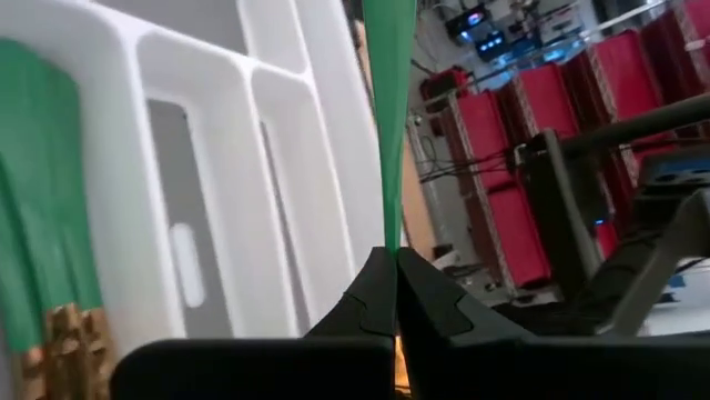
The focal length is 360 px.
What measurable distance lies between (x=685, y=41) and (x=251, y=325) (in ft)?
6.953

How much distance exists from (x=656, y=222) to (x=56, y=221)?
0.459m

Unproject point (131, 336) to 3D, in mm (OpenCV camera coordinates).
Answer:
(-87, 51, 137)

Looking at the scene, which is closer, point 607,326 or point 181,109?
point 181,109

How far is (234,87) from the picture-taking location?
0.630 feet

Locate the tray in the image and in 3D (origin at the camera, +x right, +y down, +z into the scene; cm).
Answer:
(277, 132), at (-5.4, -4.8, 24.3)

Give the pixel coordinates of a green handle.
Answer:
(387, 100)

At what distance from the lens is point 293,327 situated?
186mm

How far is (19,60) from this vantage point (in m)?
0.132

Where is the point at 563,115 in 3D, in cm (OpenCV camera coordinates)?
(105.5, -45.4, 183.5)

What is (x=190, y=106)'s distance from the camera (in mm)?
199

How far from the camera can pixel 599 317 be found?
0.889 feet

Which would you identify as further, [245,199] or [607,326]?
[607,326]

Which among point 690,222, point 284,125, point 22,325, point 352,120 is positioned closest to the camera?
point 22,325

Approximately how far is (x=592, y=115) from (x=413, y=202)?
1779 mm

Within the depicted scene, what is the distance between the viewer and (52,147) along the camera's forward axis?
134 millimetres

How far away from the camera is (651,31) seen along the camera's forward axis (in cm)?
164.0

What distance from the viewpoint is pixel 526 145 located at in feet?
2.599

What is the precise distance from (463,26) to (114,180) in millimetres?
4998
